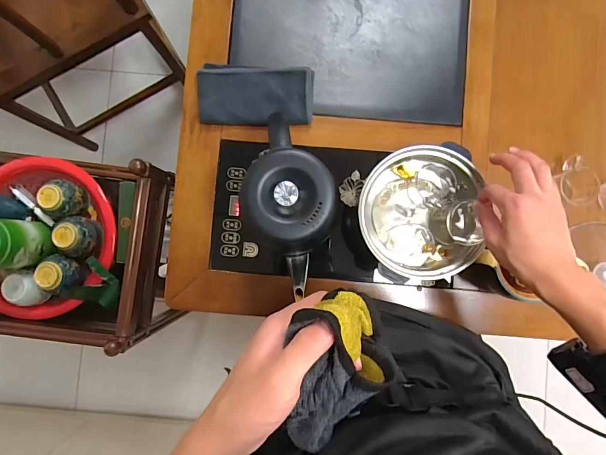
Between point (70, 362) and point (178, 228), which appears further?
point (70, 362)

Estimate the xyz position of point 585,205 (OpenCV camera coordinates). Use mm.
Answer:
(424, -34, 553)

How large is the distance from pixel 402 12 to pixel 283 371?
1.907 ft

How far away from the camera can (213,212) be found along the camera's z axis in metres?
0.562

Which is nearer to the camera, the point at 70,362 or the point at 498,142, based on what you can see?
the point at 498,142

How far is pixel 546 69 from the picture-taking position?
56.3cm

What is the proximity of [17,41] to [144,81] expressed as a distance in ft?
1.494

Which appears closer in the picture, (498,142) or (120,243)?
(498,142)

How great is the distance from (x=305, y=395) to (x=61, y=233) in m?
0.580

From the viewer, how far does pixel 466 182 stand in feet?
1.553

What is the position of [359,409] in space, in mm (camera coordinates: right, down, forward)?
(43, 138, 279)

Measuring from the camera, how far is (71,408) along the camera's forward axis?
3.897ft

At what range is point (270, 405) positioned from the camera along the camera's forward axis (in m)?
0.216

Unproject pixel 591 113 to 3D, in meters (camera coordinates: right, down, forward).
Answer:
(0.434, -0.172, 0.553)

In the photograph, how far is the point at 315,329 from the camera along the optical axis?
9.09 inches

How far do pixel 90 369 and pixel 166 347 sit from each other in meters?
0.247

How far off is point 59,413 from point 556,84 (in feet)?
4.967

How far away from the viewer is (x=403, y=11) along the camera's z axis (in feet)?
1.902

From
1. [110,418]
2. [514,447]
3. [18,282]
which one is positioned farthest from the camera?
[110,418]

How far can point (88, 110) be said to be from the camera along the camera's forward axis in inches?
49.43

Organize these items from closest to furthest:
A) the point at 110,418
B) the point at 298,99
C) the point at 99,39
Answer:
the point at 298,99, the point at 99,39, the point at 110,418

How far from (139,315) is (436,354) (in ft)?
1.958

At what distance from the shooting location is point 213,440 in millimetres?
226
